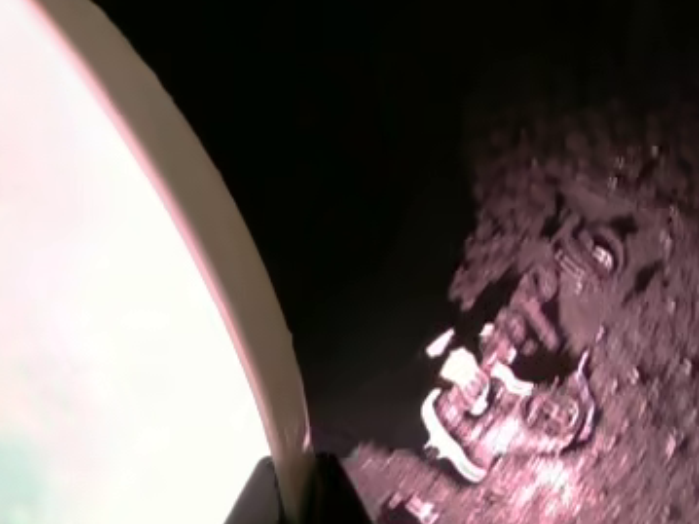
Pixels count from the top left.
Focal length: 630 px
What's the distance to point [442, 139] from the camera position, in cm? Leave out the unit. -> 13.7
depth check: point [398, 221] vs point [254, 509], which is farther -> point [398, 221]
How much distance separates the camera from point [361, 351], in cm? Leave out the unit. -> 16.2
Need the closer of point [69, 513] and point [442, 435] to the camera. -> point [69, 513]
Estimate how far from the lens point [437, 110] is. Answer in cm. Leave out the unit. -> 13.5
